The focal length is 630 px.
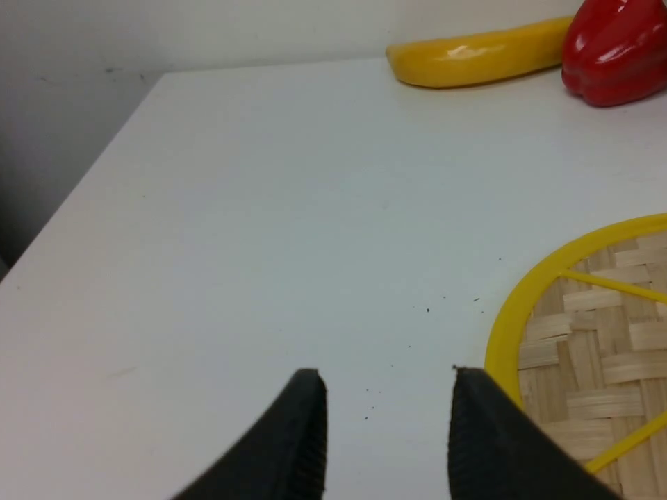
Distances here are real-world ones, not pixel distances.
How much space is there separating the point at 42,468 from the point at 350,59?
0.413 metres

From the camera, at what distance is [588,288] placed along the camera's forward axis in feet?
0.949

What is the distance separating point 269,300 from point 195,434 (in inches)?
3.37

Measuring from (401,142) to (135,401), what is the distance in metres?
0.250

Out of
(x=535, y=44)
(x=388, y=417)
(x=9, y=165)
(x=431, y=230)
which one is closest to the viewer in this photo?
(x=388, y=417)

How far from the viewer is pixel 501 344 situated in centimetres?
27.6

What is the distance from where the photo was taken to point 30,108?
0.663 metres

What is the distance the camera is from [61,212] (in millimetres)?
451

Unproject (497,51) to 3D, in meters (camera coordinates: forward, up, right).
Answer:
(0.474, 0.151, 0.125)

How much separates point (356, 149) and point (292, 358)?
0.627 ft

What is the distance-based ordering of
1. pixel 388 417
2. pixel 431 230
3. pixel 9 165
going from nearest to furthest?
pixel 388 417
pixel 431 230
pixel 9 165

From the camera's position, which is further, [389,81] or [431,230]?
[389,81]

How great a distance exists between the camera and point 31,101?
65.6 centimetres

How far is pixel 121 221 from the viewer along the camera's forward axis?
0.430 meters

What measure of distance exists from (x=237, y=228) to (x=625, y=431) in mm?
257

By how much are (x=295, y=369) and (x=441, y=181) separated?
16.8cm

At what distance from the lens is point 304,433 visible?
3.54 inches

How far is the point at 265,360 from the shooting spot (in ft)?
1.038

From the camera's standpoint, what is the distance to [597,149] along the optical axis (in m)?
0.403

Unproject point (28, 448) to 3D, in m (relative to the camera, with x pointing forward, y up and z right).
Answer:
(0.301, -0.092, -0.141)

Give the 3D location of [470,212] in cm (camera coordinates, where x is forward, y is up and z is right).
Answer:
(37.6, 2.3, 8.3)

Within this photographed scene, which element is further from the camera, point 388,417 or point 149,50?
point 149,50

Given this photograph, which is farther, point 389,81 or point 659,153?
point 389,81
